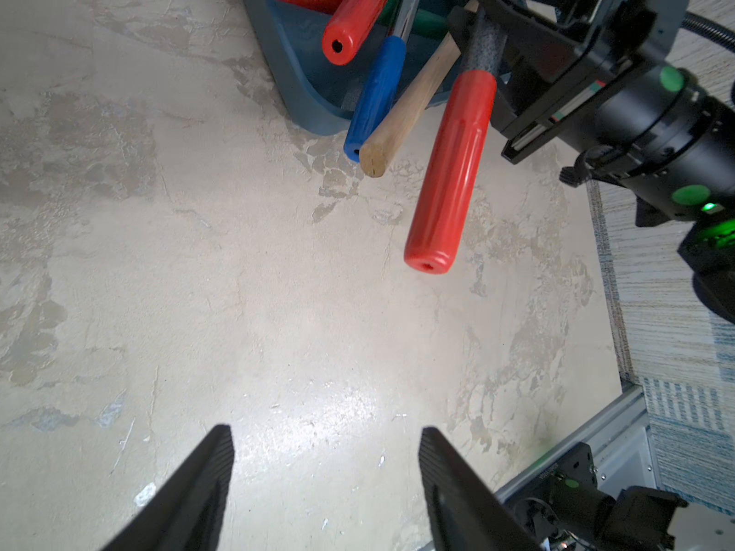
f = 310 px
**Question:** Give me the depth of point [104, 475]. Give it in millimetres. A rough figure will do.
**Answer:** Approx. 213 millimetres.

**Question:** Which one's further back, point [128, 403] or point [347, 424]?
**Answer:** Point [347, 424].

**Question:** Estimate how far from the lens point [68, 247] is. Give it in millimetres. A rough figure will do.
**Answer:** Approx. 208 millimetres.

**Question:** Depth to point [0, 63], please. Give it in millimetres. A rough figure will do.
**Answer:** Approx. 191 millimetres.

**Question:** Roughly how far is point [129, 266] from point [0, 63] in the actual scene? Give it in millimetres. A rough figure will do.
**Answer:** Approx. 165 millimetres.

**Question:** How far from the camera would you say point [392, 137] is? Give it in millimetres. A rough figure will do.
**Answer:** Approx. 234 millimetres.

